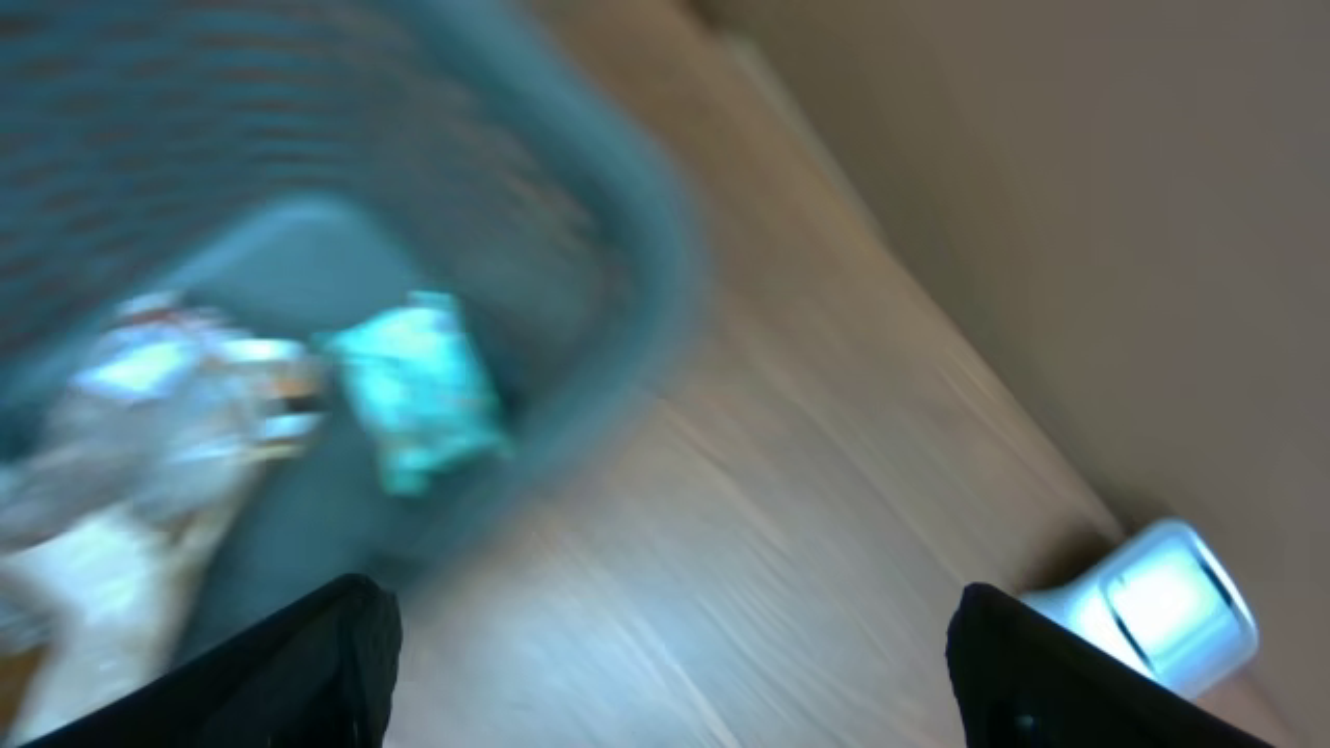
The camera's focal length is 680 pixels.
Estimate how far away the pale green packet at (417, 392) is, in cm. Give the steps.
Actual size: about 8.6 cm
Endpoints: (359, 418), (481, 364)
Size in pixels = sqrt((481 - 359)^2 + (418 - 364)^2) = 133 px
Distance from the camera = focal length * actual size / size in pixels = 680 * 8.6 / 133 = 44.0 cm
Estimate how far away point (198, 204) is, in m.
0.40
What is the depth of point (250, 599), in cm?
39.4
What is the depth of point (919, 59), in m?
0.52
